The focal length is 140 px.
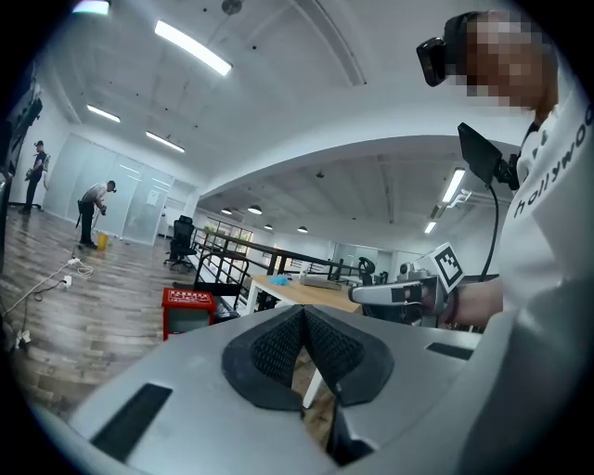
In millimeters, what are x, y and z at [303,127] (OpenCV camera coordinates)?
(38, -1677, 1822)

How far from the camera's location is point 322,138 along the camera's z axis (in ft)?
4.938

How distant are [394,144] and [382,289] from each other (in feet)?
4.946

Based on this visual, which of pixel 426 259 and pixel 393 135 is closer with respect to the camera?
pixel 426 259

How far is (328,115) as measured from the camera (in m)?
1.592

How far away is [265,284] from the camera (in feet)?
3.291

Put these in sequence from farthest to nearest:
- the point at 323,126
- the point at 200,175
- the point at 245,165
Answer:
the point at 200,175, the point at 245,165, the point at 323,126

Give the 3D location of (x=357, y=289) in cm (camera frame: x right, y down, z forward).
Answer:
(8.4, 7.7, 19.1)

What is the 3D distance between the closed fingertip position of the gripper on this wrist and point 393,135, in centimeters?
157.1

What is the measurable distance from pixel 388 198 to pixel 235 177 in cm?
446.7

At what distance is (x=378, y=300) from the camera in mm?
175

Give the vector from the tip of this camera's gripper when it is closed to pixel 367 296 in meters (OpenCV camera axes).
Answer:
(0.087, 0.031, 0.072)

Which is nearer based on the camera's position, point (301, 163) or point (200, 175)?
point (301, 163)

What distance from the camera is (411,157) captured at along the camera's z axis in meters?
2.269

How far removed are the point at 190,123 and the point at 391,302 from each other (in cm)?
538.1

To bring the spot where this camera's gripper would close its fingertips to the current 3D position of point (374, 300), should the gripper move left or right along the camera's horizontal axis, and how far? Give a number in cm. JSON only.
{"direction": "right", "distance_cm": 9.6}

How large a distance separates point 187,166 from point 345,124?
535.0 centimetres

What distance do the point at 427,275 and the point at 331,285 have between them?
4.128ft

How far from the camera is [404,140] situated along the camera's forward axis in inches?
37.85

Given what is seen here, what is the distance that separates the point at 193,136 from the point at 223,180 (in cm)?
222.0

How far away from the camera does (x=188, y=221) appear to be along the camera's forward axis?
290.7 cm

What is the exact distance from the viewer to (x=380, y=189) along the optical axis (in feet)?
12.399

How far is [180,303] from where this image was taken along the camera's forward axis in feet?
2.194

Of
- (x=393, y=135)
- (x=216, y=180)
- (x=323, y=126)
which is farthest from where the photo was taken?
(x=216, y=180)

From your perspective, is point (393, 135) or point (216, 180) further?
point (216, 180)

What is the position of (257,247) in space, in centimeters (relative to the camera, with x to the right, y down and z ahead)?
(-53.7, 12.1, 171.6)

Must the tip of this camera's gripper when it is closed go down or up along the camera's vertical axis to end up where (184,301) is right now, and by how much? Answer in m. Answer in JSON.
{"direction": "down", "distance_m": 0.358}
